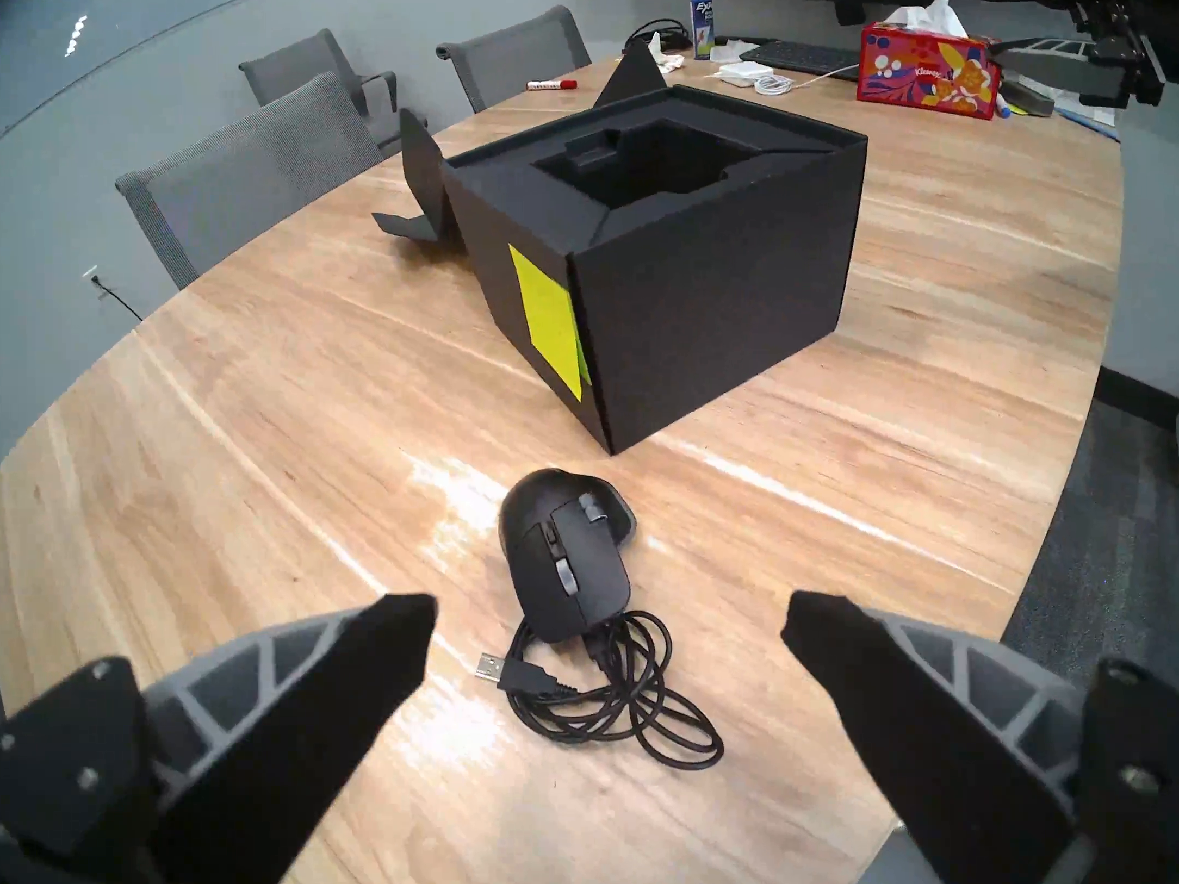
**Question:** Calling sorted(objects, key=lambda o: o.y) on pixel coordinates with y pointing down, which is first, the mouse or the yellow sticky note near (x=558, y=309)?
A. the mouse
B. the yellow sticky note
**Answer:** B.

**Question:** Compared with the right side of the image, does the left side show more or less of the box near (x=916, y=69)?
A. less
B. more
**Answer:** A.

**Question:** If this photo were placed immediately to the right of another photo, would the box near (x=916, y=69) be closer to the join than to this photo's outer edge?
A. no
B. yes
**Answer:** A.

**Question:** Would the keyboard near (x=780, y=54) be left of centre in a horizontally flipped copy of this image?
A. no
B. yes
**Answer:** B.

